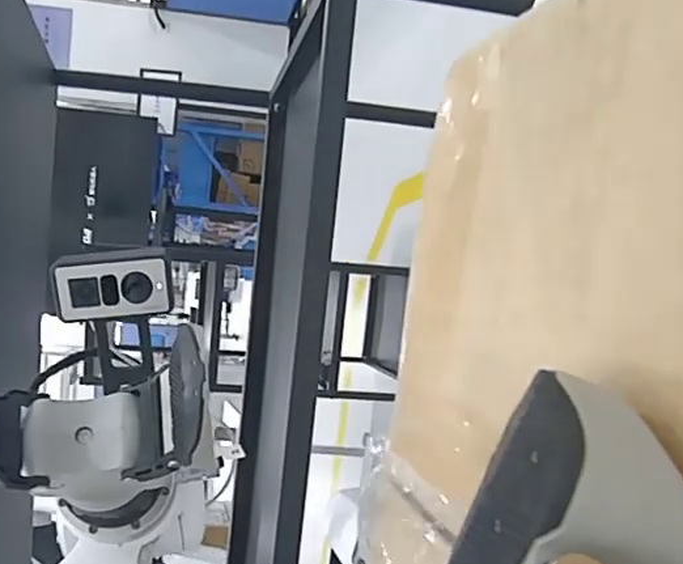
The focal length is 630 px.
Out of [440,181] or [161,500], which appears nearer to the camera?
[440,181]

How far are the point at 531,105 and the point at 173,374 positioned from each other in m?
0.18

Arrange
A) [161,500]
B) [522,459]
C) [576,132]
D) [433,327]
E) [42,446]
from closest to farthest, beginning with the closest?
[522,459]
[576,132]
[433,327]
[42,446]
[161,500]

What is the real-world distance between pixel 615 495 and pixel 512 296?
6.1 centimetres

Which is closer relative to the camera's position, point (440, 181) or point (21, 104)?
point (440, 181)

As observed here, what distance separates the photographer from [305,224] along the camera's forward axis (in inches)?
23.74

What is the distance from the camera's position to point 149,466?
26.7 cm

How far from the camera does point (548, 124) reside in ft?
0.45

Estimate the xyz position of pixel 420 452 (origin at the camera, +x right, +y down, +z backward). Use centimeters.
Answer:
(2.0, 4.7, -16.3)

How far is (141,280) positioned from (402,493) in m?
0.22

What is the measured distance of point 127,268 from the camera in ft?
1.09

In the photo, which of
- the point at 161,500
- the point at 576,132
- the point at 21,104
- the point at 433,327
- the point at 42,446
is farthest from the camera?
the point at 21,104

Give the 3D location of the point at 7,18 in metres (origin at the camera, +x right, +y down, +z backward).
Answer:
(-0.347, -0.269, -0.629)

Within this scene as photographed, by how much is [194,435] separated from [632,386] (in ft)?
0.58

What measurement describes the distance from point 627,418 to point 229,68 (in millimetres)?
3841

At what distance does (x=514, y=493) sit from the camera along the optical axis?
9.0 centimetres

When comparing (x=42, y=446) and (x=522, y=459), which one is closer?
(x=522, y=459)

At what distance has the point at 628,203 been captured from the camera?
11.1 centimetres

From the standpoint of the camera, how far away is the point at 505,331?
0.14 metres

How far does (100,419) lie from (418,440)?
17.7cm

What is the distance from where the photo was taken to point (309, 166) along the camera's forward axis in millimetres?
611

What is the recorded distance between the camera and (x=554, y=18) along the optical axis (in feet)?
0.45

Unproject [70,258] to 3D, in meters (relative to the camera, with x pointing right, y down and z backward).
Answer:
(-0.150, -0.008, -0.329)
